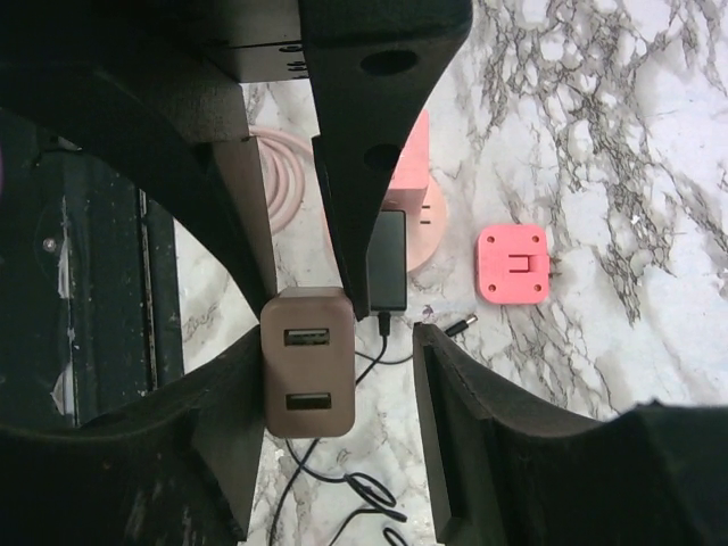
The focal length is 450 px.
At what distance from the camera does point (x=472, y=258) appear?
38.1 centimetres from the camera.
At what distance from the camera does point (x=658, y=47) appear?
40.7 centimetres from the camera.
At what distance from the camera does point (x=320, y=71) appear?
6.2 centimetres from the camera.
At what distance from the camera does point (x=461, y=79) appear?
40.6 centimetres from the camera.
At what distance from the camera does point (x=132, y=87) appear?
6.2 centimetres from the camera.
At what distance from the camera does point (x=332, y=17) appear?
5.3 centimetres from the camera.
